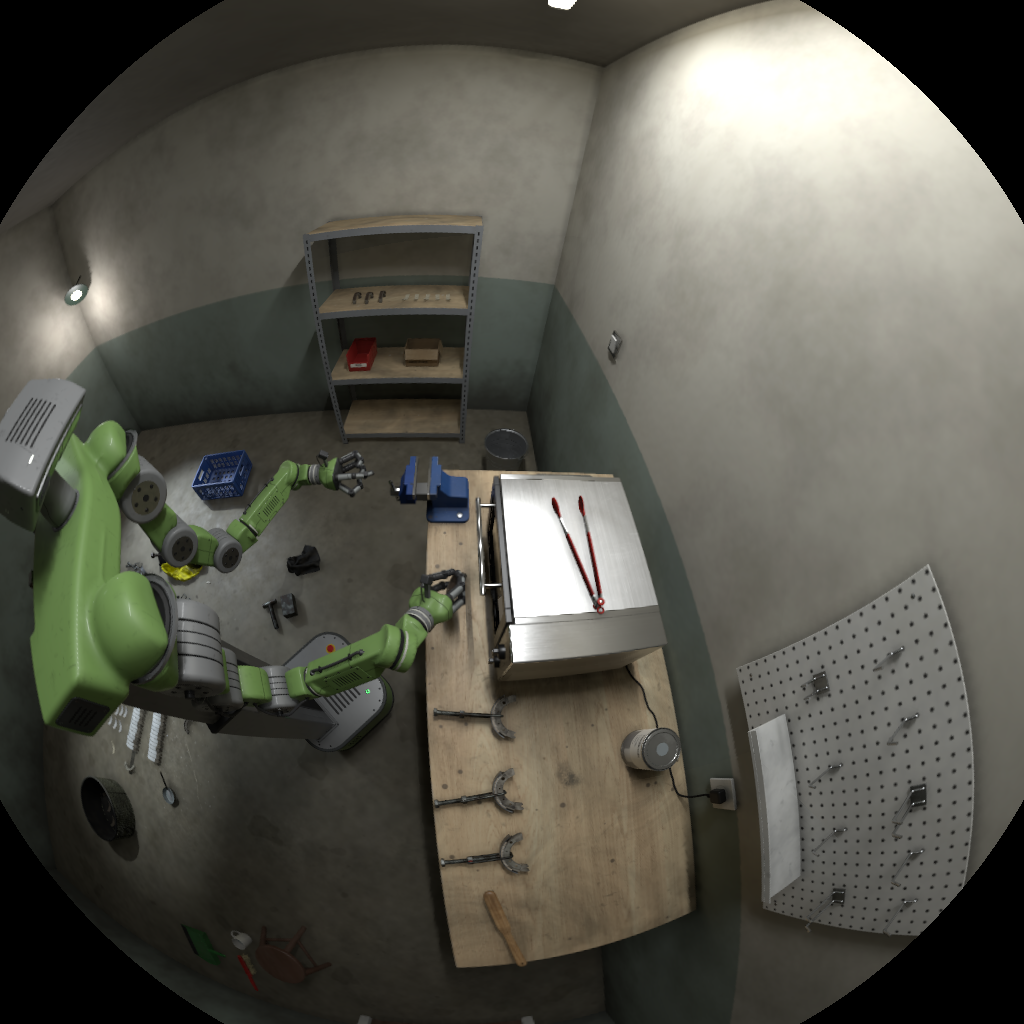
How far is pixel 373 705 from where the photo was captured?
123.8 centimetres

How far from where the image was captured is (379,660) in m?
0.543

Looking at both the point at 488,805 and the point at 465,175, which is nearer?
the point at 488,805

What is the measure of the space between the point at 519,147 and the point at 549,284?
922 mm

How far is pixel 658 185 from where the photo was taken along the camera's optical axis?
0.718 m

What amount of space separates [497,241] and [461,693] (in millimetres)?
2205

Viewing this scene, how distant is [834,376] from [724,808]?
908 millimetres

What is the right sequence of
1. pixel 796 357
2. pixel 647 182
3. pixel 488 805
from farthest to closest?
1. pixel 647 182
2. pixel 488 805
3. pixel 796 357

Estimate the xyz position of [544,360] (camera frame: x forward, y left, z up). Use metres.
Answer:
(2.212, -0.217, 1.012)

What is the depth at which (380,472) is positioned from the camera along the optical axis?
224.5 centimetres

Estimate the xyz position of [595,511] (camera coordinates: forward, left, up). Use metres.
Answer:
(0.812, -0.195, 0.001)

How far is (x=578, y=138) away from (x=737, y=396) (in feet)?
5.999

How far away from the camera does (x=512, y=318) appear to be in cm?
210.8

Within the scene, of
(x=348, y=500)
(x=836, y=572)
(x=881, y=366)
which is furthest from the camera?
(x=348, y=500)

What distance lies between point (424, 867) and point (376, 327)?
121.39 inches

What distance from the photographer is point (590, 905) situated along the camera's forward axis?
45.7cm

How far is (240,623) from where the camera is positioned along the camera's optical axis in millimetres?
1509

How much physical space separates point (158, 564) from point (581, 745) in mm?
2727

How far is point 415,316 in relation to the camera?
6.604 ft

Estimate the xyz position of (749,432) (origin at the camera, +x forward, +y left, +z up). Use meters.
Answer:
(0.598, -0.485, 0.162)

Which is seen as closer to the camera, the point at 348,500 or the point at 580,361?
the point at 580,361

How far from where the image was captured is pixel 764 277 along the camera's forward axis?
1.547 feet

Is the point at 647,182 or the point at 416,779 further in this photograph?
the point at 416,779
